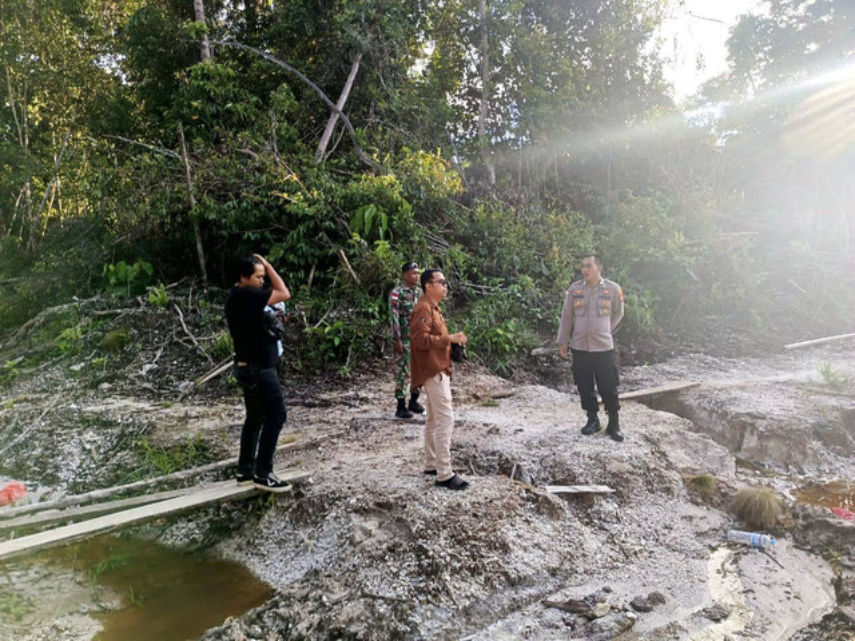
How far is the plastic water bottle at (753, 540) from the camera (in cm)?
378.9
